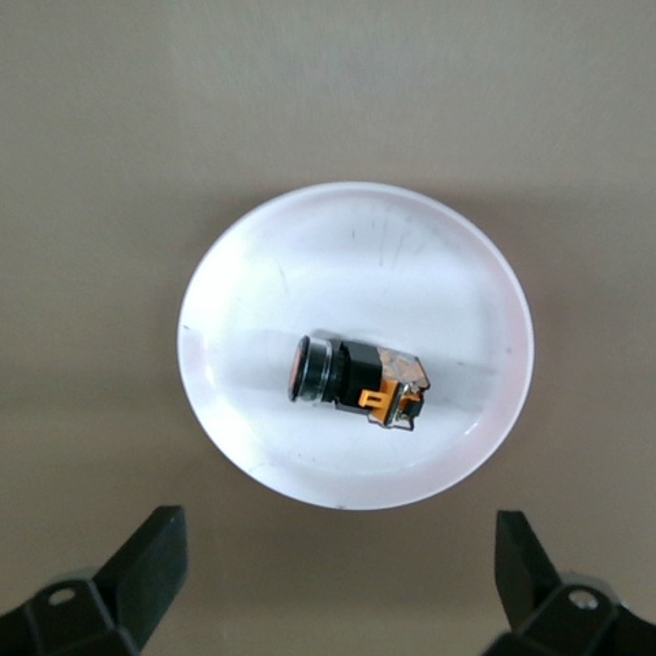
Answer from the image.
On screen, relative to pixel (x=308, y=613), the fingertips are higher.
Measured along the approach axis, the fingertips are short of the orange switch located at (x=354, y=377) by 10.1cm.
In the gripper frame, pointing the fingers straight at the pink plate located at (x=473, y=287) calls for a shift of 6.1cm right and 6.9cm up.
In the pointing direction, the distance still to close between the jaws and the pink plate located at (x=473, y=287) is 12.2cm.
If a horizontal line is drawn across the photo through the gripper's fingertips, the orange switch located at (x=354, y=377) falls above it.
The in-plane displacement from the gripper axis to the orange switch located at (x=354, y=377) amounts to 0.1cm left and 2.5cm up.
